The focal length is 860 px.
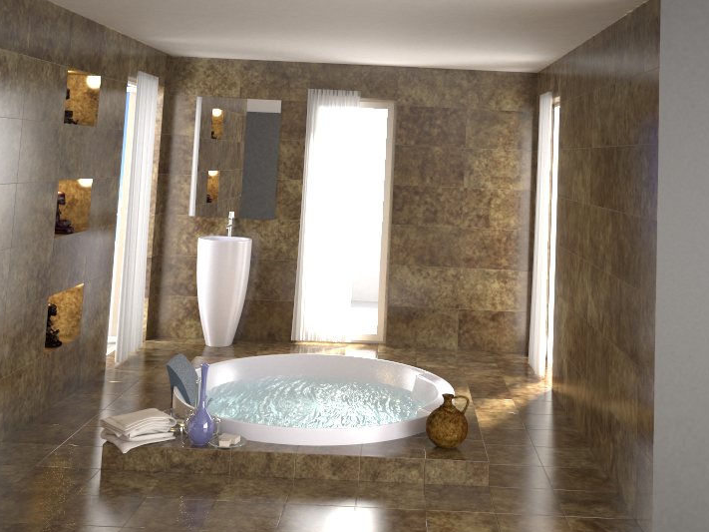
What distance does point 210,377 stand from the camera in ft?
20.2

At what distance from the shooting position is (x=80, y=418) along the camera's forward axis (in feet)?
18.7

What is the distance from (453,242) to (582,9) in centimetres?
366

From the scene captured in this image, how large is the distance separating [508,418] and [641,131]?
2441mm

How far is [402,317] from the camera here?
7941mm

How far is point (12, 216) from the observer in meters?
4.98

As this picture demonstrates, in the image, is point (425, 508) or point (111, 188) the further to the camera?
point (111, 188)

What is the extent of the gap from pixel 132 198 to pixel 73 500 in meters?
2.94

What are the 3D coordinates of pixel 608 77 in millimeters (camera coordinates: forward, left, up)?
(4864, -1486, 1078)

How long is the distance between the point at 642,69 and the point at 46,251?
3689 mm

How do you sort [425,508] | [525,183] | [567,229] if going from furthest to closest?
[525,183], [567,229], [425,508]

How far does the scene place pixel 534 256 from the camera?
7.30 meters

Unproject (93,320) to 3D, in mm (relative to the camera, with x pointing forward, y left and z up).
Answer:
(6502, 1850, -358)

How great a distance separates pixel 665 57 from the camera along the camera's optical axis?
3.85 meters

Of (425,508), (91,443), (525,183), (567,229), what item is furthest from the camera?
(525,183)

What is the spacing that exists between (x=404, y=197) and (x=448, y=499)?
3.66 meters

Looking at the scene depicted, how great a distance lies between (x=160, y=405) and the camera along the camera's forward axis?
5.56 m

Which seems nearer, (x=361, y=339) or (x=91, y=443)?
(x=91, y=443)

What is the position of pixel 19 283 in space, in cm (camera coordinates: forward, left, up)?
(519, 190, -8)

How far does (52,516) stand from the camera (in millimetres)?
4286

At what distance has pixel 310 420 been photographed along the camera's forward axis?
18.0 ft

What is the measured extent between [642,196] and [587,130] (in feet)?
4.49

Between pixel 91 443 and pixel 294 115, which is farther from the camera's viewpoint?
pixel 294 115
